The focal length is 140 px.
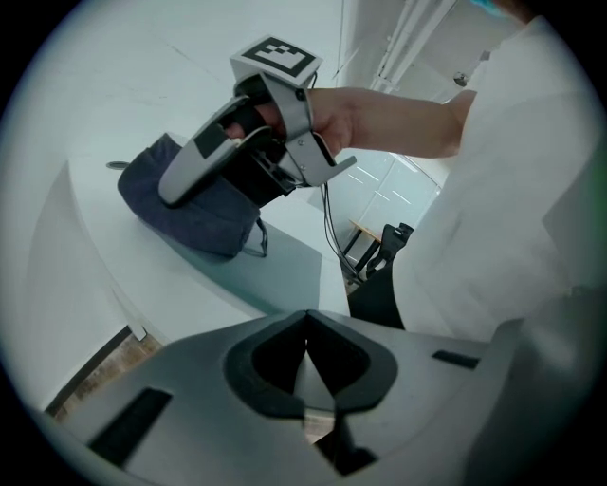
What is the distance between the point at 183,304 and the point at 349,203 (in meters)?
2.798

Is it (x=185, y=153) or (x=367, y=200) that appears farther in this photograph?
(x=367, y=200)

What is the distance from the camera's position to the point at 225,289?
0.100 metres

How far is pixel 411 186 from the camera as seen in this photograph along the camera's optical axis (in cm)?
237.1

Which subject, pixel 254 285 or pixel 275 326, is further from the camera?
pixel 254 285

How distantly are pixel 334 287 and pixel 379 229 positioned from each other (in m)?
2.959

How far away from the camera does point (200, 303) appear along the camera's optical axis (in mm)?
81

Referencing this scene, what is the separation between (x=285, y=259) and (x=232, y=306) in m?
0.088

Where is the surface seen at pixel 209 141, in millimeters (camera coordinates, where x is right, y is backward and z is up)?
(-83, -96, 87)

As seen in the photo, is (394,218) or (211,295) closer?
(211,295)

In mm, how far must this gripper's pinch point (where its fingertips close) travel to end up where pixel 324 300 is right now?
40

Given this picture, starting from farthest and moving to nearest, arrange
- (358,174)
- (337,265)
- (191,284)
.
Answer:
1. (358,174)
2. (337,265)
3. (191,284)

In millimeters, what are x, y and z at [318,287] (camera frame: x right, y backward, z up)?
(16, -158, -52)

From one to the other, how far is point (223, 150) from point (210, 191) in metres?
0.039

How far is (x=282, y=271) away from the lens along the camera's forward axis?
0.151 m

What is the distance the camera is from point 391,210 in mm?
2567

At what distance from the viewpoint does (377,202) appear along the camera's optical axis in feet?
8.350

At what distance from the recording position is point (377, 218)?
264.7 cm

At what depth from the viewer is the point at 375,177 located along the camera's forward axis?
7.839ft

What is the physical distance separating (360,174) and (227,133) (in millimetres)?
2789

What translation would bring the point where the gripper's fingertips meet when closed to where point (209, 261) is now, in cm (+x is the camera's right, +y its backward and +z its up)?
(-9.3, -0.4, 3.6)

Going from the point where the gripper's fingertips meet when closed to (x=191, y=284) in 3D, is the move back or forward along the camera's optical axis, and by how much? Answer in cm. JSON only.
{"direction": "back", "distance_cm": 2.2}

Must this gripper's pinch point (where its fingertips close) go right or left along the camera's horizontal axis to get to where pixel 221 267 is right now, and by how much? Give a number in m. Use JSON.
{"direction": "left", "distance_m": 0.080}

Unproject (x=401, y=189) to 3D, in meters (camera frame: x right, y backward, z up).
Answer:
(1.920, -2.411, 1.032)

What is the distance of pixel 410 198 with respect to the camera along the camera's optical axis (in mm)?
2452

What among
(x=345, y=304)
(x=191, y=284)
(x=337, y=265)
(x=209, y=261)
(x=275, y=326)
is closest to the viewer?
(x=275, y=326)

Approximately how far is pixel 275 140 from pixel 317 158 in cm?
4.6
